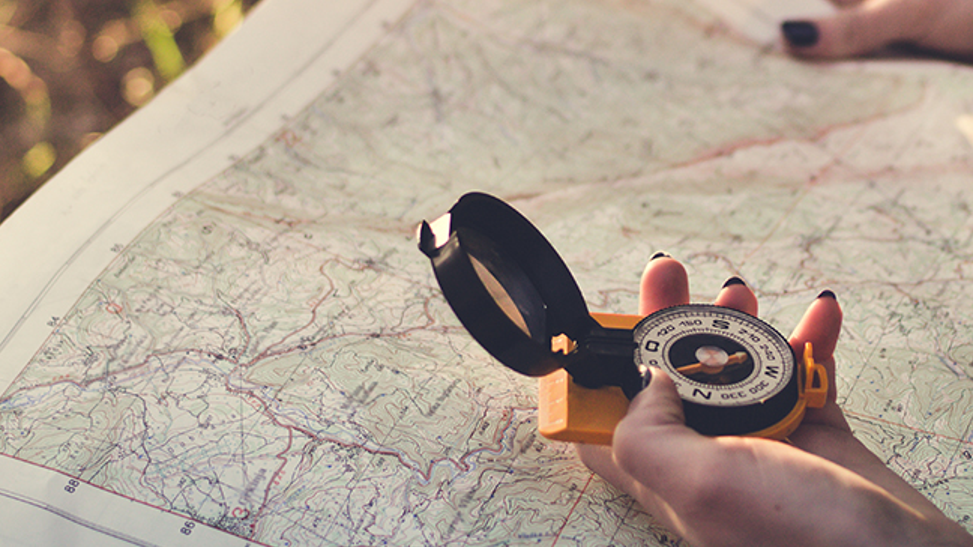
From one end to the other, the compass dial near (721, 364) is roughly 5.0 cm.
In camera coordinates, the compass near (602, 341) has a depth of 43.1 cm.
